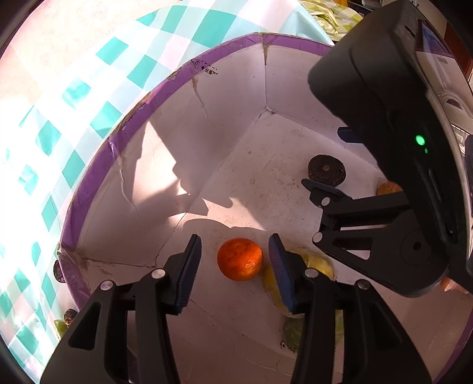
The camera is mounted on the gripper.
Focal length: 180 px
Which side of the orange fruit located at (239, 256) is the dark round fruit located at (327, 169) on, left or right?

Right.

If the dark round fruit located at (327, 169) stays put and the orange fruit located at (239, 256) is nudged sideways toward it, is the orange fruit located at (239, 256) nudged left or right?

Right.

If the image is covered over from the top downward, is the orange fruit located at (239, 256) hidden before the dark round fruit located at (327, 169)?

No.

